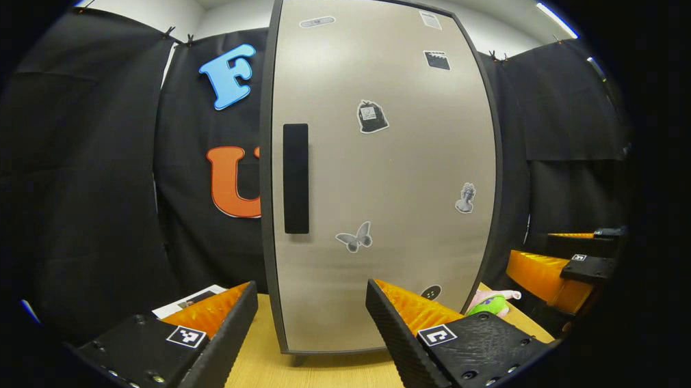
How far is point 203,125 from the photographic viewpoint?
26.43 inches

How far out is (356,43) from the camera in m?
0.257

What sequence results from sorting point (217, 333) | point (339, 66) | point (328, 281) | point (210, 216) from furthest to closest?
point (210, 216), point (328, 281), point (339, 66), point (217, 333)

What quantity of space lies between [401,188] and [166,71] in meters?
1.124

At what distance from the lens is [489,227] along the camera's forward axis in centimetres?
31.6

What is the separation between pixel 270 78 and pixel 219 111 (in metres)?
0.602

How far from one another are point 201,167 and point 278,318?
2.189ft

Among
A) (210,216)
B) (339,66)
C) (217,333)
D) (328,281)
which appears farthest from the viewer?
(210,216)

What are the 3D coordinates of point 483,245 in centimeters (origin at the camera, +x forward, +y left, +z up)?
(32.0, -24.5, -10.2)

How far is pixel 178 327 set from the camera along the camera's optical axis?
5.8 cm

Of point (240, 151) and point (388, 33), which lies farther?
point (240, 151)

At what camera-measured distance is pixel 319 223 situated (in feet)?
0.914

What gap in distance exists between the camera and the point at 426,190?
29.2 cm

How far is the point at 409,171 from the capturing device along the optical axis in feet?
0.938

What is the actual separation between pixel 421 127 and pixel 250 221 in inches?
26.00

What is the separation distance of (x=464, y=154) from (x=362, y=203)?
0.182 m

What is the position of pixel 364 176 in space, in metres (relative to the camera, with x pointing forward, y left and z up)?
(0.278, -0.024, 0.025)

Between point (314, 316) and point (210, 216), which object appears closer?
point (314, 316)

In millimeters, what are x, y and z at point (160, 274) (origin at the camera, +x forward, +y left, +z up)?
(604, 746, -394)

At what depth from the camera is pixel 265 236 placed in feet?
0.897

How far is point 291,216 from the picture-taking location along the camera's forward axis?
0.867 ft

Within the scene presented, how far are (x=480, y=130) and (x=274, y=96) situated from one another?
320 millimetres

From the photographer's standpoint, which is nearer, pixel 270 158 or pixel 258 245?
pixel 270 158
